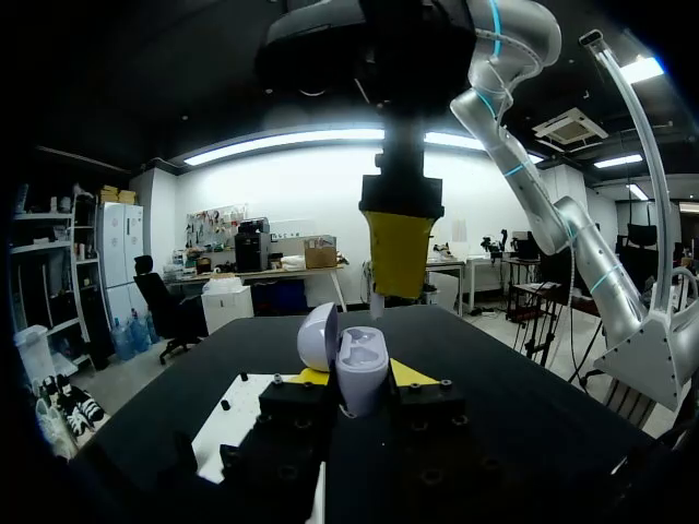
- Which is nearer to the camera, would you say: point (468, 293) or the lid at (318, 337)?
= lid at (318, 337)
- Which is nearer to the camera, would you say: the open lavender earbud case at (357, 366) or point (551, 178)?
= open lavender earbud case at (357, 366)
- Which is nearer to the camera, would you say: point (237, 203) or point (545, 331)?
= point (545, 331)
- Which is nearer to the camera, would you say: point (263, 404) or point (272, 270)?
= point (263, 404)
- Tell me how far into the scene point (517, 133) sits, measured from the camera. (in cm)
= 263
- Please give distance of the lid at (318, 337) from the open lavender earbud case at (357, 366). (in cm)
= 2
- Checking: how far is point (272, 270) from point (517, 133)? (in cm)
= 424
